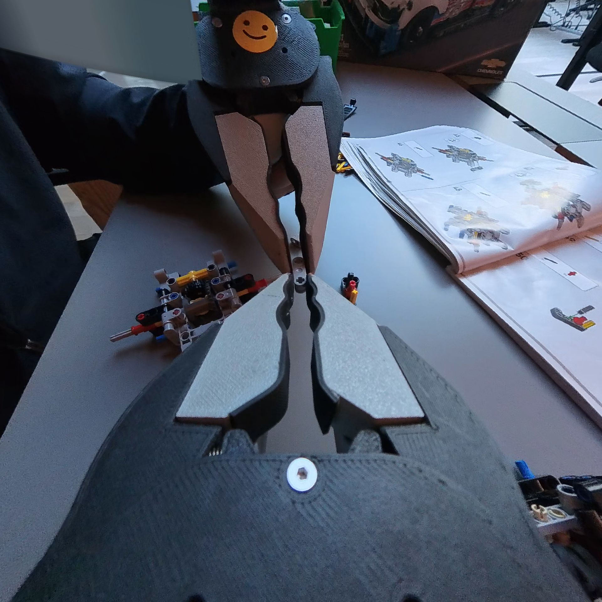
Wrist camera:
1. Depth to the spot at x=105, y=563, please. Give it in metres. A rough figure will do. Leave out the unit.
0.04
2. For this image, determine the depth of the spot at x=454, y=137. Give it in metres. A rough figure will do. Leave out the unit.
0.37
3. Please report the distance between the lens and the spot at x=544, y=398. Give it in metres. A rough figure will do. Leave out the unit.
0.16
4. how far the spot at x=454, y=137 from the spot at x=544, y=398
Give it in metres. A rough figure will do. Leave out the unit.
0.38
